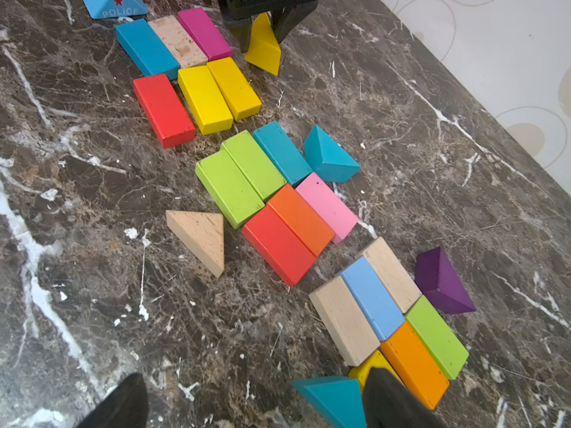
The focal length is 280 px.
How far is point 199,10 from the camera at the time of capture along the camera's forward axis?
0.970 ft

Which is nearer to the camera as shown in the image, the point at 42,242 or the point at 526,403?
the point at 42,242

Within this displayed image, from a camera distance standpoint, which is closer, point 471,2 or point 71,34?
point 71,34

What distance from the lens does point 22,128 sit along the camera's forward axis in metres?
0.200

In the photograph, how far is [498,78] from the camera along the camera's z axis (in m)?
0.465

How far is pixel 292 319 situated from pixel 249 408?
0.066 m

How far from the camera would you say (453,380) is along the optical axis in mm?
260

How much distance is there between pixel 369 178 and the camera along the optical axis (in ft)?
1.031

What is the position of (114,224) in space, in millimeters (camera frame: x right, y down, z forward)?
(-129, 8, 201)

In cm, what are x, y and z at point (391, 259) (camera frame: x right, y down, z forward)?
(9.4, 3.9, 26.5)

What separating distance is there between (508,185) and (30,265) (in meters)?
0.517

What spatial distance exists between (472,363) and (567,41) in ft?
1.335

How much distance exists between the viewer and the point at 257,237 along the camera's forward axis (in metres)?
0.224

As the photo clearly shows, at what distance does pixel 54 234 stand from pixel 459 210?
399 mm

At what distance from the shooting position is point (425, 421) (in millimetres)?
71

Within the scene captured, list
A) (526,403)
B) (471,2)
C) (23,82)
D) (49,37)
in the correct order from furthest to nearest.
1. (471,2)
2. (526,403)
3. (49,37)
4. (23,82)

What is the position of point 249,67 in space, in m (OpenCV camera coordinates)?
(-0.041, -0.149, 0.311)

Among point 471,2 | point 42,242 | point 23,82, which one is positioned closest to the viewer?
point 42,242

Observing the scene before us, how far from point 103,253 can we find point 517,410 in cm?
37.8

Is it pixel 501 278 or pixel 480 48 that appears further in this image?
pixel 480 48

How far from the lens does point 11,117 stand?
20.0 cm

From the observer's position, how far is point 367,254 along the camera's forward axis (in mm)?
257

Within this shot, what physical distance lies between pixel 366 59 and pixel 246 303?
33.9 cm
